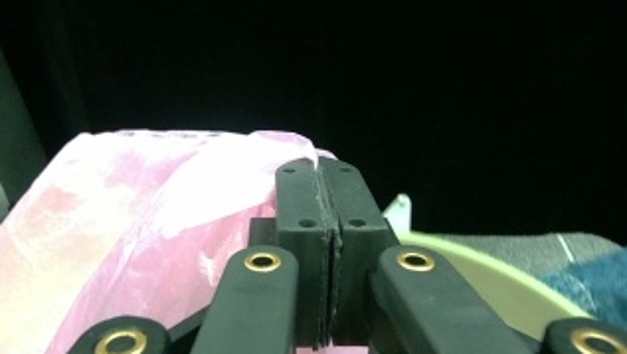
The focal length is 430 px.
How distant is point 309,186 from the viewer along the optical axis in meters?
0.10

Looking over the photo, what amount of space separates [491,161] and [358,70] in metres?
0.45

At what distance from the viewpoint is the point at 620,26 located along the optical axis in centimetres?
104.6

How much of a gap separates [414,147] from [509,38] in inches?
13.76

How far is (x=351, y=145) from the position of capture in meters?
1.26

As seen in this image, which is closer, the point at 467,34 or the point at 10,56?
the point at 467,34

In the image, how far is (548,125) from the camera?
1173 millimetres

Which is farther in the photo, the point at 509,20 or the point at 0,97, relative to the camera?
the point at 0,97

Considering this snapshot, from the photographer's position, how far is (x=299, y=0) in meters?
1.06

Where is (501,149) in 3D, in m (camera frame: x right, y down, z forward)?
(0.509, -0.075, 1.217)

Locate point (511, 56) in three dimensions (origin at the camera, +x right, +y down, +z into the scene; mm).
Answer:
(478, -293, 1092)

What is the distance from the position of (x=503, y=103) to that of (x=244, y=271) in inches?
47.60

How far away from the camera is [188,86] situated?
123.3 centimetres

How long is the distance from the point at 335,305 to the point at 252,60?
1141 millimetres

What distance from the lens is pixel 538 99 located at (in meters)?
1.14

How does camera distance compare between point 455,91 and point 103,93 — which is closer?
point 455,91

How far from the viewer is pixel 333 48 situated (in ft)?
3.66
